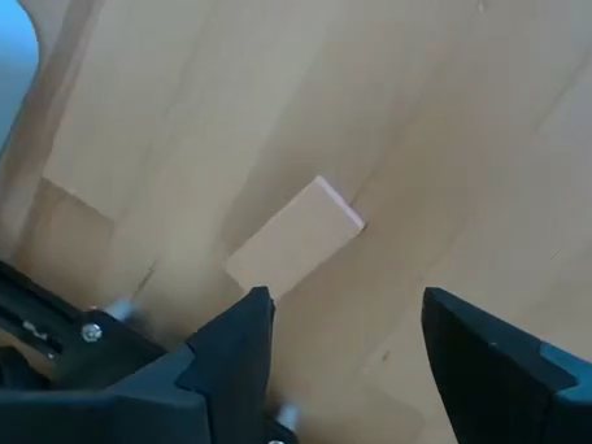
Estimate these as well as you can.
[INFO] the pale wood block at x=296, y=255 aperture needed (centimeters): 3.1
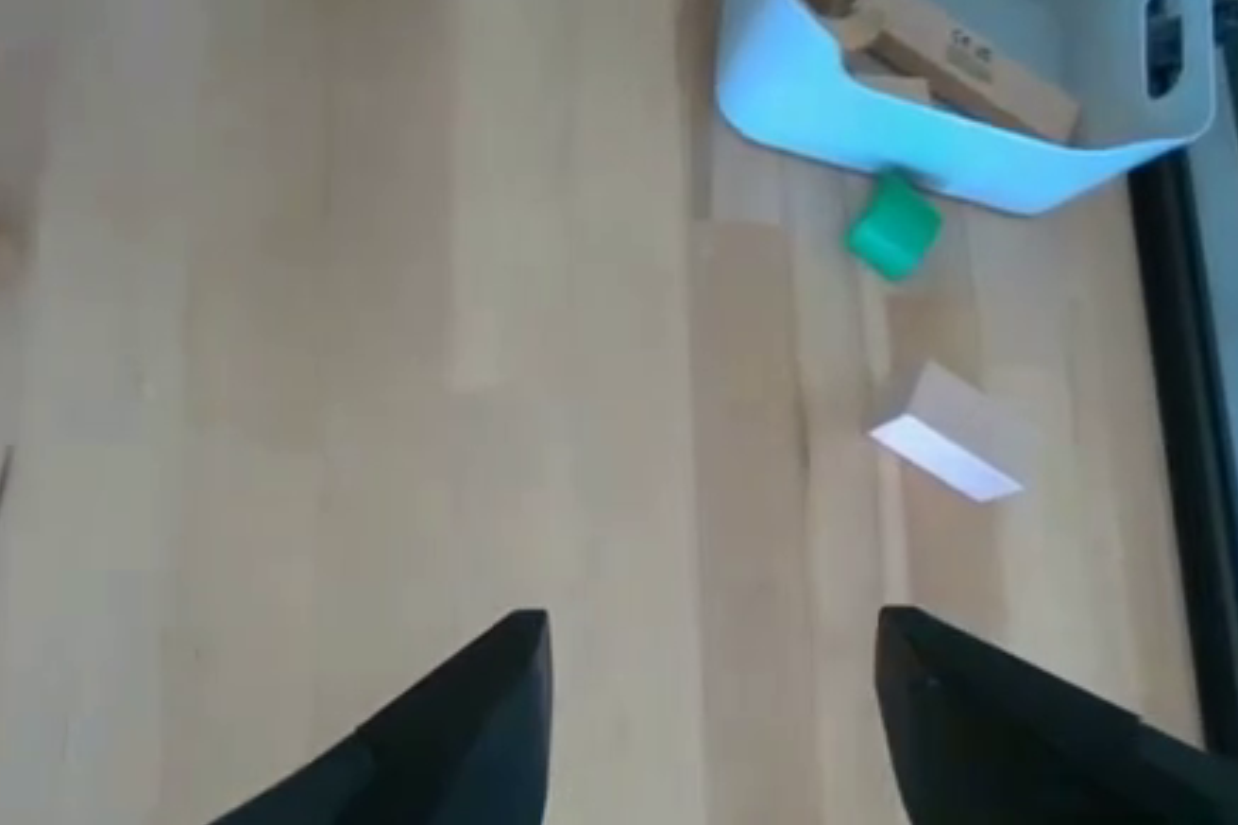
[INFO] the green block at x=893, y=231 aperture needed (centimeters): 3.3
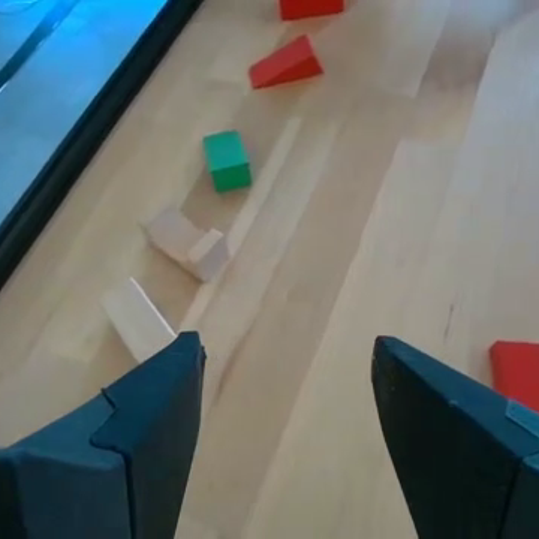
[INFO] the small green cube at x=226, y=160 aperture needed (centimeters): 3.4
